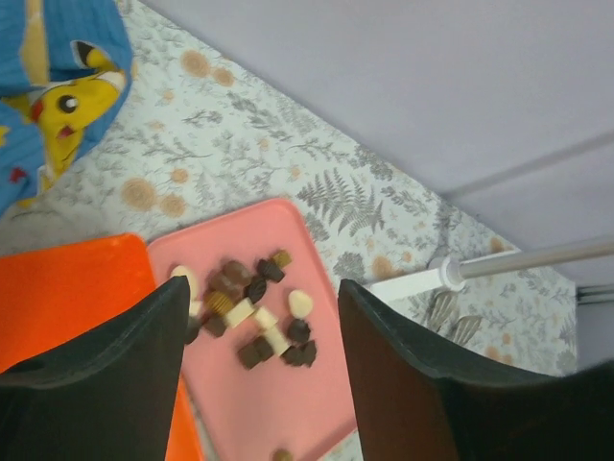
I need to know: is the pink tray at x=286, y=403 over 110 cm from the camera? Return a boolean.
false
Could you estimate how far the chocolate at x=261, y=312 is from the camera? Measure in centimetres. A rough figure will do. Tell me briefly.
The chocolate at x=261, y=312 sits 47 cm from the camera.
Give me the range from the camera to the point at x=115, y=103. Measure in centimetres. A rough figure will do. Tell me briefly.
Looking through the camera, the point at x=115, y=103 is about 42 cm away.
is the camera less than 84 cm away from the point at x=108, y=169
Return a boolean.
true
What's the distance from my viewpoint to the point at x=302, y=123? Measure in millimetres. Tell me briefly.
Relative to the camera, the point at x=302, y=123 sits at a depth of 610 mm.
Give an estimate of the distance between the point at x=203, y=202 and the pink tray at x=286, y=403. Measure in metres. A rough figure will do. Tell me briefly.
The straight-line distance between the point at x=203, y=202 and the pink tray at x=286, y=403 is 0.26 m.
